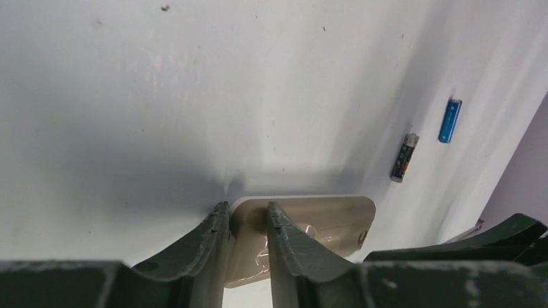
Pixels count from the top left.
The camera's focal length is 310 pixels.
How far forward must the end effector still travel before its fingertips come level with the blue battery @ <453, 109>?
146 mm

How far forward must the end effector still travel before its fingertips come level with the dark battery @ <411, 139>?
99 mm

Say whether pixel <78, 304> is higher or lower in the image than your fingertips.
lower

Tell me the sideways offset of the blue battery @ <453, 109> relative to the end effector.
right: 194 mm

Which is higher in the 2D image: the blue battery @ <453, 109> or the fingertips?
the blue battery @ <453, 109>

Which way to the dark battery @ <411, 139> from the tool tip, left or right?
right

